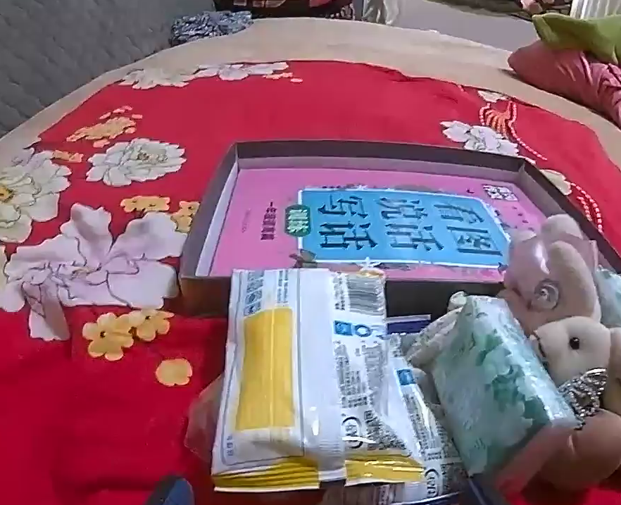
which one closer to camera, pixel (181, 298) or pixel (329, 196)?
Pixel (181, 298).

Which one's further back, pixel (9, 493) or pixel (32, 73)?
Pixel (32, 73).

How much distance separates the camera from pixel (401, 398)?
17.4 centimeters.

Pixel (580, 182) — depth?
45.9 centimeters.

